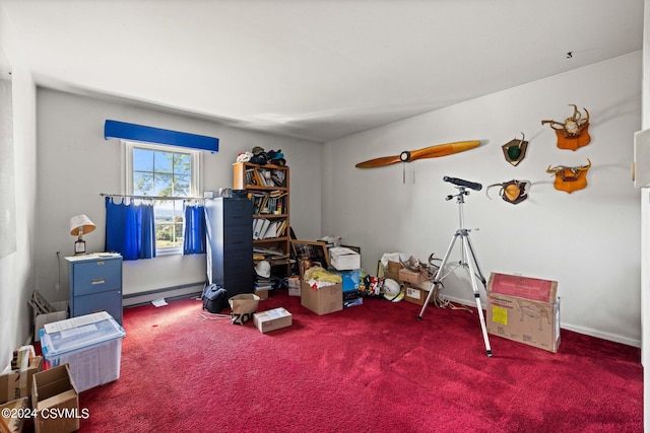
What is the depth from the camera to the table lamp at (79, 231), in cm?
280.9
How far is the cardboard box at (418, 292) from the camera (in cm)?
334.2
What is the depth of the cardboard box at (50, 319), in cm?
245.1
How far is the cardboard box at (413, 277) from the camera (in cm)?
335.7
